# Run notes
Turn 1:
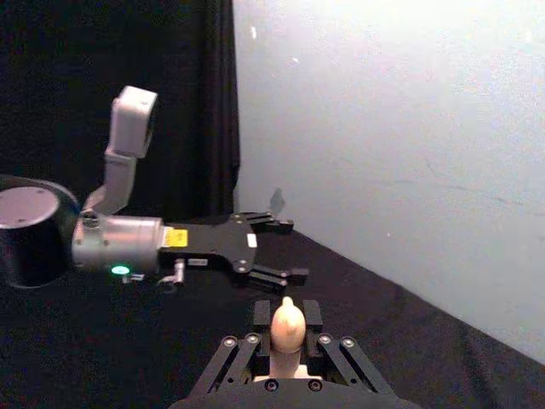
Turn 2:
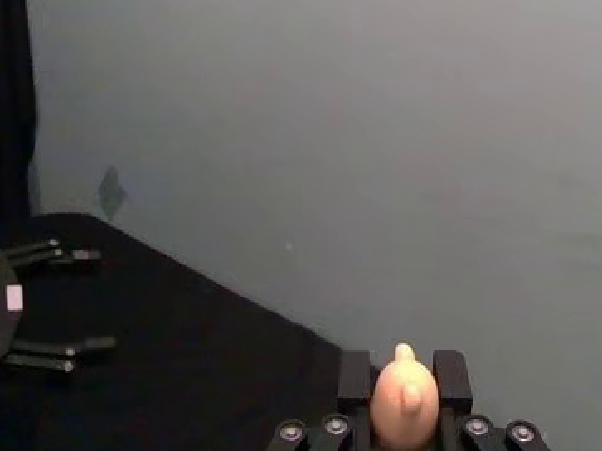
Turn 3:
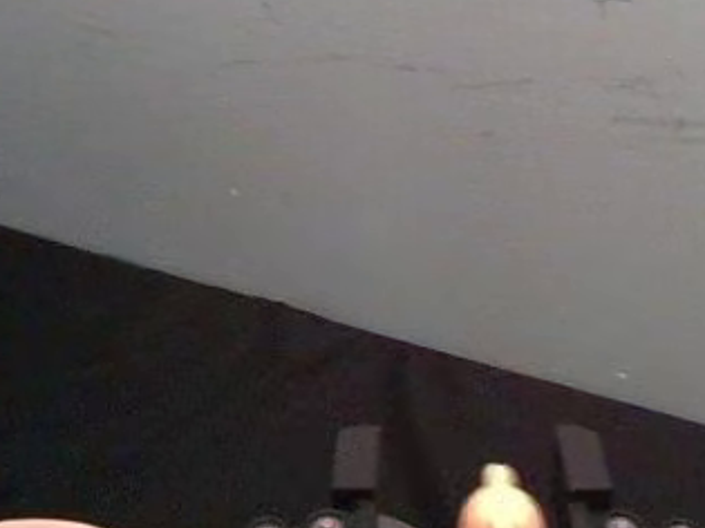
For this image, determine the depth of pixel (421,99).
About 50 cm from the camera.
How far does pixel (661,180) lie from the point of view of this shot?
I'd estimate 43 cm.
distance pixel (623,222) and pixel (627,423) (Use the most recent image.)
They're about 10 cm apart.
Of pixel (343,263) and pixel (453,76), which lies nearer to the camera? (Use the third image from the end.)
Pixel (453,76) is in front.
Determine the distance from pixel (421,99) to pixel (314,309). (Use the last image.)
Roughly 18 cm in a straight line.
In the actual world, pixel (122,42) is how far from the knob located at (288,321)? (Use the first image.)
My estimate is 88 cm.
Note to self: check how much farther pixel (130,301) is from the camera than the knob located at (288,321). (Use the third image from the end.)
Roughly 33 cm.
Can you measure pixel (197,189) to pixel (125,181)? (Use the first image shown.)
I'd say 74 cm.
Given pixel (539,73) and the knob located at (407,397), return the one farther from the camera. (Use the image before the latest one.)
Pixel (539,73) is farther.
